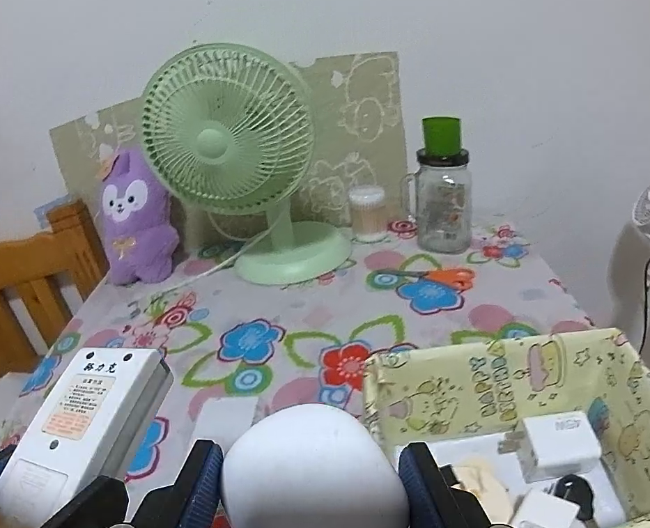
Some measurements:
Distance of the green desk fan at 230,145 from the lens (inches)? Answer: 17.7 in
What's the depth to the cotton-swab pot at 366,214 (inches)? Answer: 25.2 in
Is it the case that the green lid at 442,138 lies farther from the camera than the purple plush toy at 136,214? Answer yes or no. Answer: No
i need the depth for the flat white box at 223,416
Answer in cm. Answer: 33.3 cm
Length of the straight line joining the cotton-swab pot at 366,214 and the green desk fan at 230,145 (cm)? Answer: 25.6 cm
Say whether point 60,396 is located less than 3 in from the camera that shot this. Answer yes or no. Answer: No
